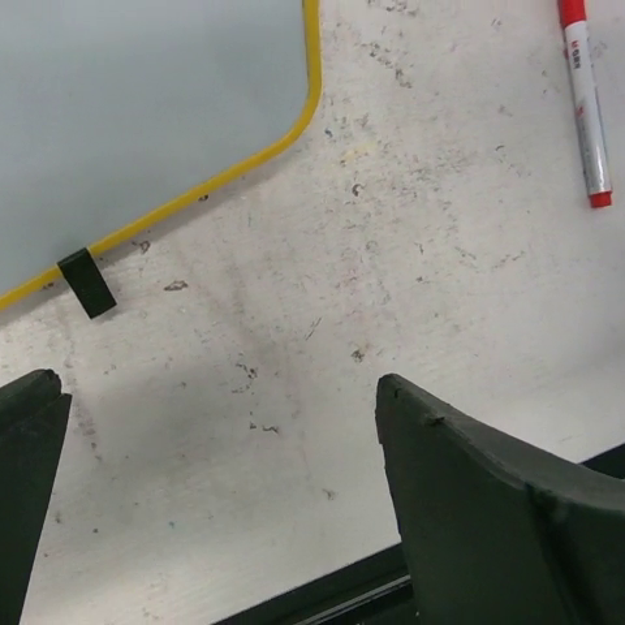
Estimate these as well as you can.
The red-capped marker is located 11.0 inches from the end effector's fingertips.
